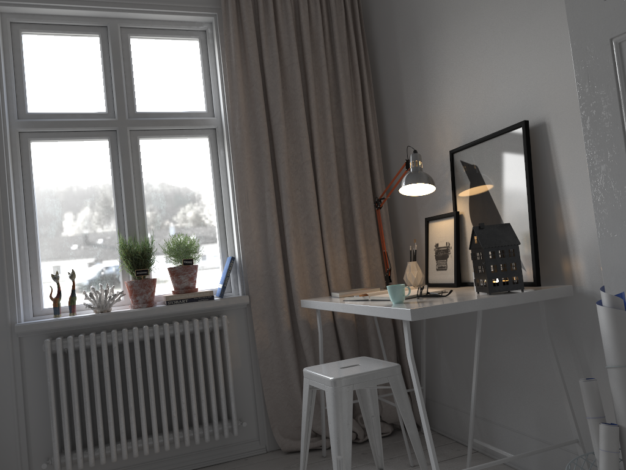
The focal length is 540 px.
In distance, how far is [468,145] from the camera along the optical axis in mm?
2332

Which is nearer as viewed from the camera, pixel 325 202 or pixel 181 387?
pixel 181 387

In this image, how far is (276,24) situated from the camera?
9.87 ft

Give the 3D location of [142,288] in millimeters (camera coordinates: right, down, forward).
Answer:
(-835, 272, 2658)

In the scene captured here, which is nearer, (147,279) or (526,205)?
(526,205)

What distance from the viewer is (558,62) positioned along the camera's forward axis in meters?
1.90

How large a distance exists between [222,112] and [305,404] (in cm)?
164

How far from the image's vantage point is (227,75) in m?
2.87

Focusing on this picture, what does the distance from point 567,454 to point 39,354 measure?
230 cm

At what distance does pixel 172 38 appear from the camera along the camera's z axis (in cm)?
300

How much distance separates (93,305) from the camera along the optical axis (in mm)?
2615

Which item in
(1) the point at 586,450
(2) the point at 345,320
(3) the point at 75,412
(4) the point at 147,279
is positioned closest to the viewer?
(1) the point at 586,450

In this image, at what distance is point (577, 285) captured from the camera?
6.25 feet

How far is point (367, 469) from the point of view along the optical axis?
2448 mm

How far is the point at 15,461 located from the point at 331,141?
218 cm

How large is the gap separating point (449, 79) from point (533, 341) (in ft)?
4.01

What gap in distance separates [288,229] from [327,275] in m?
0.33

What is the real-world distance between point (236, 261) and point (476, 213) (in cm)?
131

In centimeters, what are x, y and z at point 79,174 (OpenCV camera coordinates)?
(-120, -30, 278)

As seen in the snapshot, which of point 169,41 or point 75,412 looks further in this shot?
point 169,41

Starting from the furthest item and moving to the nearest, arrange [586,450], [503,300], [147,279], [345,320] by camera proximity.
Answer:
[345,320], [147,279], [586,450], [503,300]

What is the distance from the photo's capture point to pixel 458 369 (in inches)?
104

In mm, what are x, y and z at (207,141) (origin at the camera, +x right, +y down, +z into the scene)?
(-587, -512, 3016)
